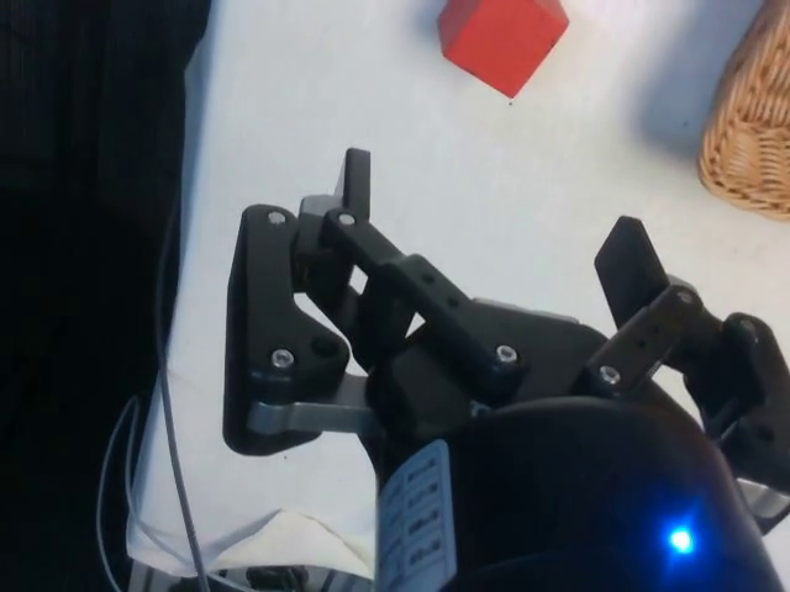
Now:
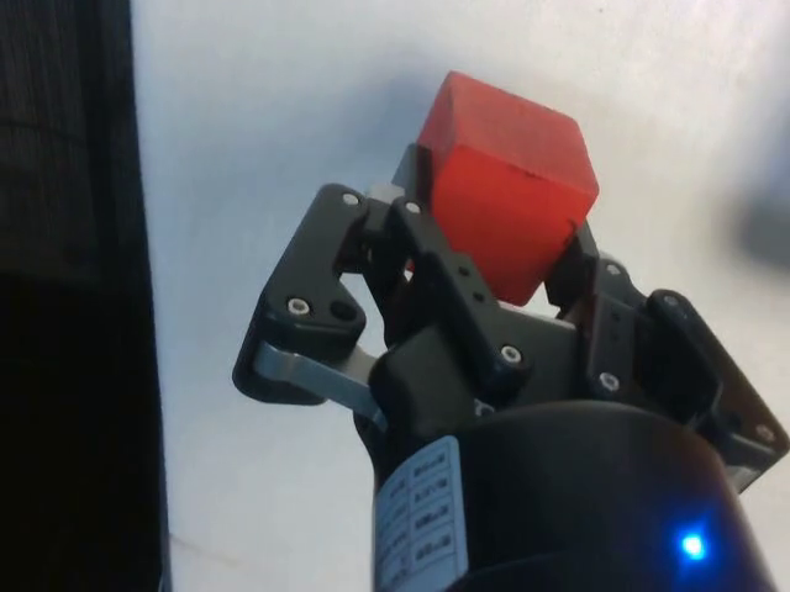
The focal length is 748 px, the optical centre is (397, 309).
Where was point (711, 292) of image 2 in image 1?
[617, 163]
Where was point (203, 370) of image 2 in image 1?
[228, 202]
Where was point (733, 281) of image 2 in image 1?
[633, 155]
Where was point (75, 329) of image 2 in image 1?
[3, 231]
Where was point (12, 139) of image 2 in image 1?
out of view
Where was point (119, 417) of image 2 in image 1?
[51, 314]
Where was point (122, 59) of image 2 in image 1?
out of view
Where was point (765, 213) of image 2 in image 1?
[659, 103]
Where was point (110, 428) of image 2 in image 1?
[43, 323]
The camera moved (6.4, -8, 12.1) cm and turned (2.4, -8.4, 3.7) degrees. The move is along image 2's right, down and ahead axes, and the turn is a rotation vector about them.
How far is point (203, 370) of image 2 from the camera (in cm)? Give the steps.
Match in image 1: (228, 202)
Lens distortion: small
Without the rotation = (228, 202) rotated by (-2.4, 8.4, -3.7) degrees = (335, 243)
Disparity in x = 335 - 203 = 132 px
Pixels from centre = 335 - 397 = -62 px
Depth = (focal length * move right - pixels from centre * move ahead) / disparity = (748 * 6.4 - (-62) * 12.1) / 132 = (4787.2 - (-750.2)) / 132 = 5537.4 / 132 = 41.9 cm
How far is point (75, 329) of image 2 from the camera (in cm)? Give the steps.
Match in image 1: (3, 231)
Lens distortion: small
Without the rotation = (3, 231) rotated by (-2.4, 8.4, -3.7) degrees = (132, 287)
Disparity in x = 132 - 75 = 57 px
Pixels from centre = 132 - 397 = -265 px
Depth = (focal length * move right - pixels from centre * move ahead) / disparity = (748 * 6.4 - (-265) * 12.1) / 57 = (4787.2 - (-3206.5)) / 57 = 7993.7 / 57 = 140.2 cm
